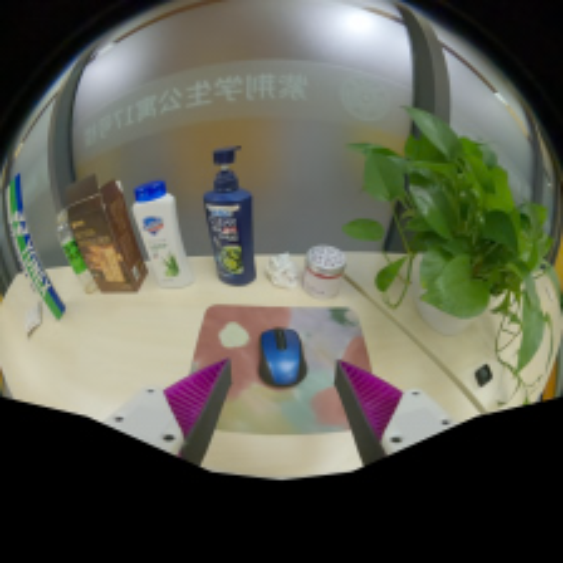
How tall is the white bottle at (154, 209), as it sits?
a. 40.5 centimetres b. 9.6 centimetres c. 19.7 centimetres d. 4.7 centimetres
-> c
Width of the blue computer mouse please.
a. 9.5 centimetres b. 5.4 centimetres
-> b
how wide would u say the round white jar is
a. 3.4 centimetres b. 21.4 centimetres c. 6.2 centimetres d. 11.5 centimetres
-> c
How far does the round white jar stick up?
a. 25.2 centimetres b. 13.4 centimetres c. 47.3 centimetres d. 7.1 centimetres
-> d
